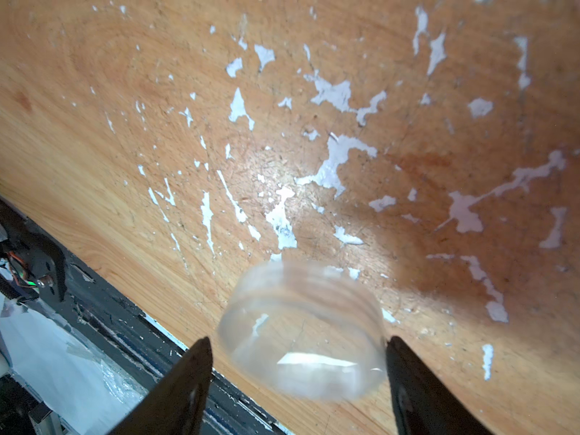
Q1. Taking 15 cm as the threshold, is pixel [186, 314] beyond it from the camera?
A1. yes

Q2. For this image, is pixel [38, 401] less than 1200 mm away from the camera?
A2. yes

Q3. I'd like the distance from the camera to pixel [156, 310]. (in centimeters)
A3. 20.8 cm

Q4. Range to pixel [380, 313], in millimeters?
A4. 119 mm

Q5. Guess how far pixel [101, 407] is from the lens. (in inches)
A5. 14.6 in

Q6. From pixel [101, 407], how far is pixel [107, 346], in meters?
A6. 0.175 m

